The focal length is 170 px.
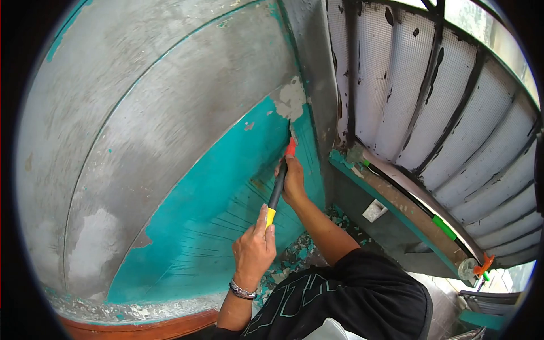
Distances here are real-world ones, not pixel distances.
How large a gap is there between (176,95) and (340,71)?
0.40m

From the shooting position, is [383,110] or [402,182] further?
[402,182]

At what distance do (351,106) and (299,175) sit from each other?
28.0 centimetres

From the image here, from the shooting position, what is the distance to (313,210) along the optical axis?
404mm

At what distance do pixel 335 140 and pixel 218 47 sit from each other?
573 mm

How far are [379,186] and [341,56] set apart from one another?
1.565 feet

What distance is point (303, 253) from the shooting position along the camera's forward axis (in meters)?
1.37

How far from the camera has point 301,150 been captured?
597mm

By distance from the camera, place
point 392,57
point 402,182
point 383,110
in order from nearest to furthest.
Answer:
point 392,57, point 383,110, point 402,182

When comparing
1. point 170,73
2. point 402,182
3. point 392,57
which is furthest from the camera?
point 402,182

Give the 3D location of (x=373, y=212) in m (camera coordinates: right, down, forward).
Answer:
(0.664, 0.293, 1.099)

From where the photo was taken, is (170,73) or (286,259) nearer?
(170,73)

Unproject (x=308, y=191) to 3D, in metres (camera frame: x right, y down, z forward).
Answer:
(0.141, 0.102, 0.880)

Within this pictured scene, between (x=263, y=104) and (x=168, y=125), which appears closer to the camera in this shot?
(x=168, y=125)

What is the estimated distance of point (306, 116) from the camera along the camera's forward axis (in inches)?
19.87

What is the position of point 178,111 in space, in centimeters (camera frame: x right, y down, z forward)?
(-17.0, -9.9, 24.1)

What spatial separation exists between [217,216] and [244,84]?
38.0 centimetres

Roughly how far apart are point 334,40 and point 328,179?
750mm

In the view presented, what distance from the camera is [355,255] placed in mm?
327

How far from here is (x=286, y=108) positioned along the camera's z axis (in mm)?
424

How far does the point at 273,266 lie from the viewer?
4.511 ft

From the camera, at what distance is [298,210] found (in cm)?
41.0

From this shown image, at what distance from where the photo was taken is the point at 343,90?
0.45m
